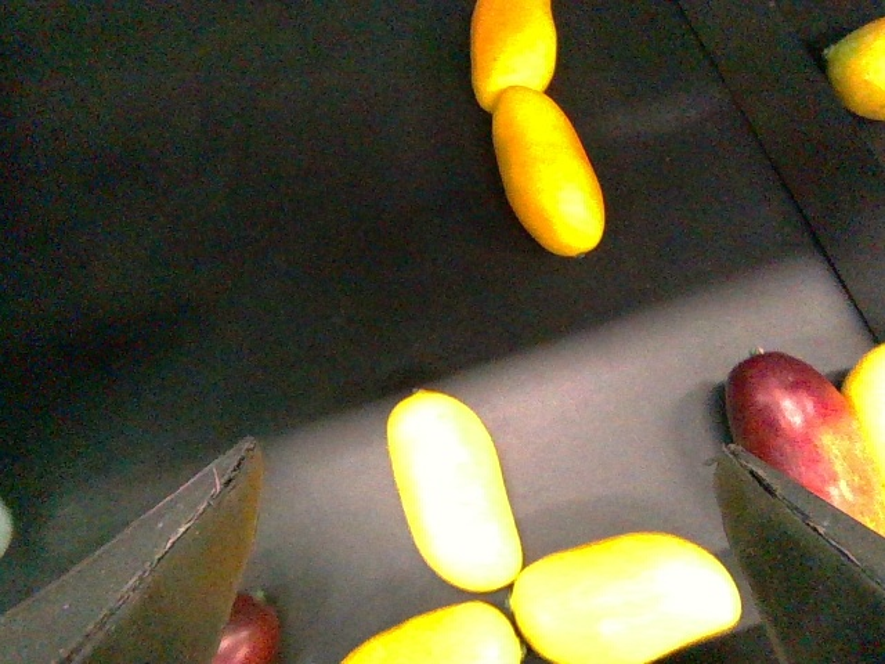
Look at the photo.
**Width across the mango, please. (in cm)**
5.8cm

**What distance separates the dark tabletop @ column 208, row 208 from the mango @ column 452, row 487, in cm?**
28.1cm

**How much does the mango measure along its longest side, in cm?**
11.3cm

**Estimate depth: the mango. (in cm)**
29.4cm

